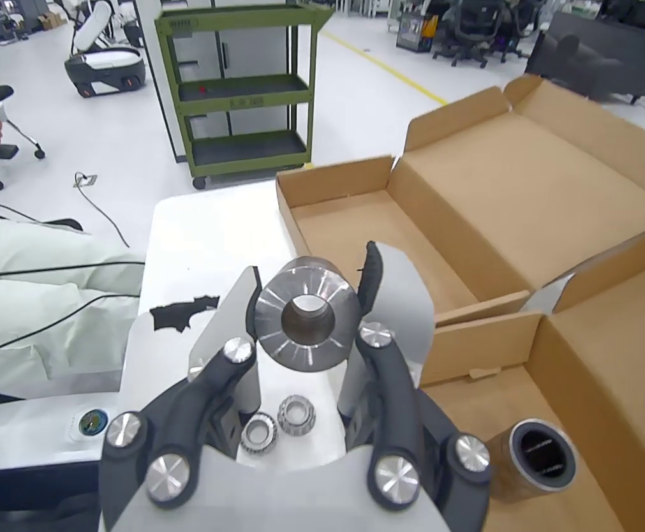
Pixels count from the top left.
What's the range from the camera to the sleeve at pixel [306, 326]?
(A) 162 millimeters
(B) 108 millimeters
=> B
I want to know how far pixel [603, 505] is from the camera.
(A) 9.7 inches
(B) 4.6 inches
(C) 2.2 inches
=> A
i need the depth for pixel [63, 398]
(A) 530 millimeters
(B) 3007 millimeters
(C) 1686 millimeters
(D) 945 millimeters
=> A
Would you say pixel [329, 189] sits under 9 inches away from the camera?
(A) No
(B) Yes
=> A
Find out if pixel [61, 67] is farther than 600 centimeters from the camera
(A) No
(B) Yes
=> A
